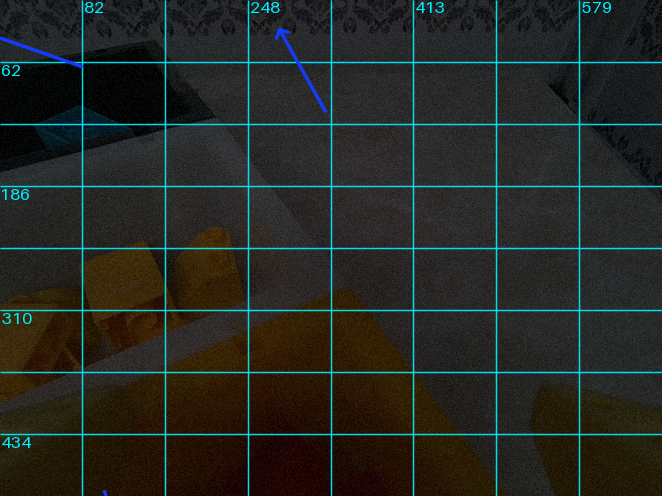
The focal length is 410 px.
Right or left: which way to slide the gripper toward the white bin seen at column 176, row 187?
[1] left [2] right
[1]
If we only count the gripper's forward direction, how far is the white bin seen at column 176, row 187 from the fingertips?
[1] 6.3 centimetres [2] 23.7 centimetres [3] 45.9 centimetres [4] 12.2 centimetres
[4]
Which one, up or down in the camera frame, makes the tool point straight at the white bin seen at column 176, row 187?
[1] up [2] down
[1]
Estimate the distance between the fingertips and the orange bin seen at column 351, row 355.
2.5 centimetres
